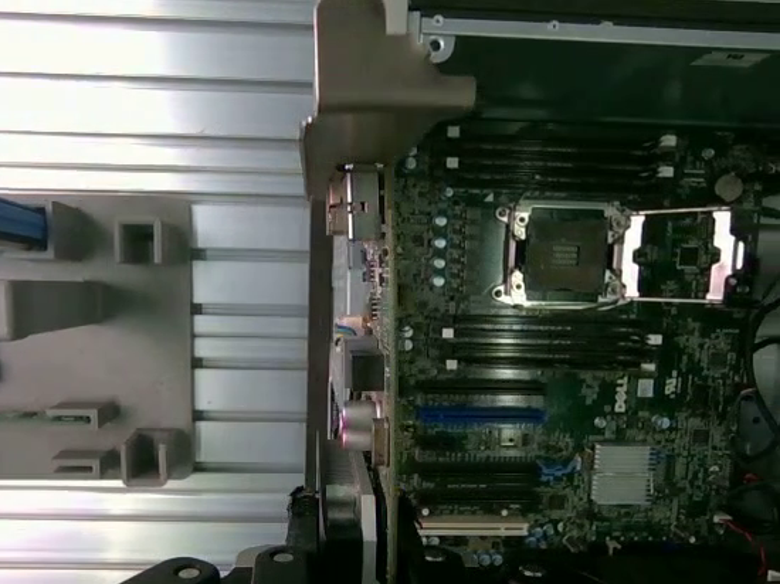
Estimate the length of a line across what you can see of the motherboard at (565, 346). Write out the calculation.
True size ≈ 30.5 cm
Opposite edges: (557, 548), (575, 127)
Size in pixels = sqrt((575 - 557)^2 + (548 - 127)^2) = 421 px
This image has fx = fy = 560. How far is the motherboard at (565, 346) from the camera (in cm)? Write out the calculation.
Depth = focal length * true size / size in pixels = 560 * 30.5 / 421 = 40.6 cm
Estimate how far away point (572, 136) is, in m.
0.383
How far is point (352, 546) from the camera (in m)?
0.118
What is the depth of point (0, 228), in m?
0.310
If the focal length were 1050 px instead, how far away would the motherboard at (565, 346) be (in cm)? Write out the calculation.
Depth = focal length * true size / size in pixels = 1050 * 30.5 / 421 = 76.1 cm
